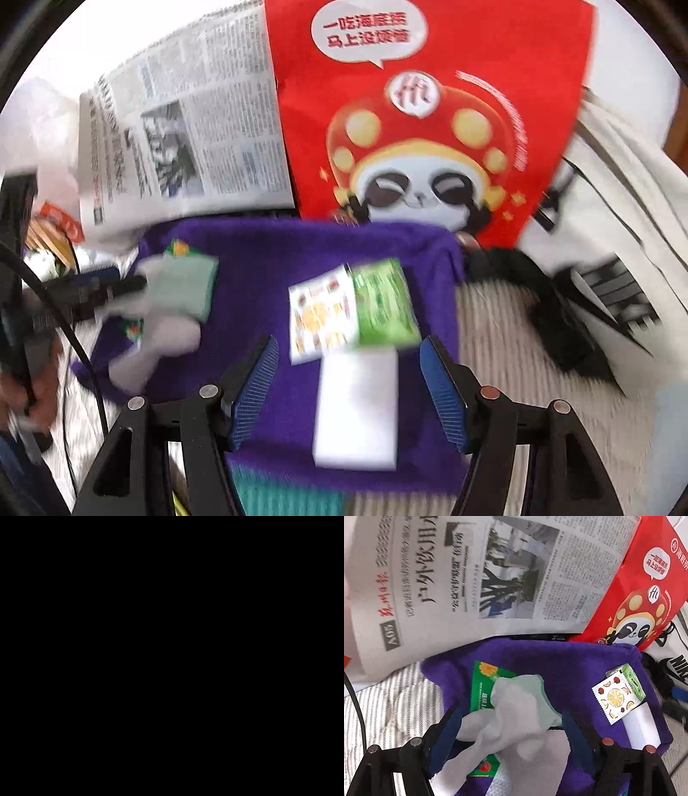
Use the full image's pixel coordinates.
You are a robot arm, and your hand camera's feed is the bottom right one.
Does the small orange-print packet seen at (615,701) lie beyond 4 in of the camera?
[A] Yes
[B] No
A

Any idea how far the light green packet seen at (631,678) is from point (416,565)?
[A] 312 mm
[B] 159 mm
A

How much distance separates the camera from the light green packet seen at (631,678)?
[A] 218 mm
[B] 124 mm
A

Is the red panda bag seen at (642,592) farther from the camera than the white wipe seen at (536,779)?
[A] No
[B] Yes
B

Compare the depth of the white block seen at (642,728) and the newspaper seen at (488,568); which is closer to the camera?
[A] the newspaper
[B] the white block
A

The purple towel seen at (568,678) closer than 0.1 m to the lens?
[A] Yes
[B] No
B

